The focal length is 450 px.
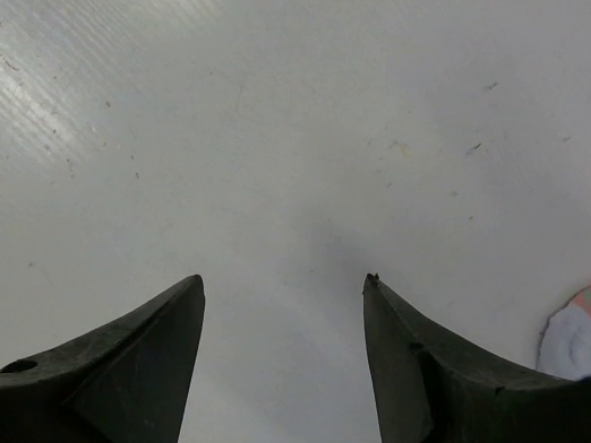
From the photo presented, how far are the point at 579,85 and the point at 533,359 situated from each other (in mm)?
188

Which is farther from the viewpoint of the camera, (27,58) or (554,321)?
(554,321)

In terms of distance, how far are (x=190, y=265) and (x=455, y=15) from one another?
207 mm

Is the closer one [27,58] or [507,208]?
[27,58]

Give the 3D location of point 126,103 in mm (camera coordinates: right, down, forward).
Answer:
(-90, -63, 237)

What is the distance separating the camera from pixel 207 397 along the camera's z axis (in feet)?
0.945

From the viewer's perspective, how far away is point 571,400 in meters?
0.040

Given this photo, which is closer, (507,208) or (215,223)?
(215,223)

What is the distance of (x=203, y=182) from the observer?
253mm

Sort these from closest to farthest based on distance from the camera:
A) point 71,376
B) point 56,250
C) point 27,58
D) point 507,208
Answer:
1. point 71,376
2. point 27,58
3. point 56,250
4. point 507,208

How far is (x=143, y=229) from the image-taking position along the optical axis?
0.836 ft

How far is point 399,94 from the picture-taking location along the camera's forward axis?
255mm

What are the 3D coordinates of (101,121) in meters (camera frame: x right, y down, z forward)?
(-0.103, -0.053, 0.238)

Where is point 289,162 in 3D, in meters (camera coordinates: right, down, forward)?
(-0.004, -0.034, 0.256)

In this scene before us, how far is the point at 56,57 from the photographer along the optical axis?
0.227m

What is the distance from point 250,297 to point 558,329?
0.211 meters

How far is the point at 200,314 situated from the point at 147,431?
0.167 feet

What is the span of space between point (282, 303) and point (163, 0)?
7.12 inches

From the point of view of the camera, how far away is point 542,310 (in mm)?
305

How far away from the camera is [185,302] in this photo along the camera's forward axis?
0.126 m

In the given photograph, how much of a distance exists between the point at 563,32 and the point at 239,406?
0.305 metres

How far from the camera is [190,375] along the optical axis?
0.429 ft

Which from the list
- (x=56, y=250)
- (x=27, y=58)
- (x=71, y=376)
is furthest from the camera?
(x=56, y=250)
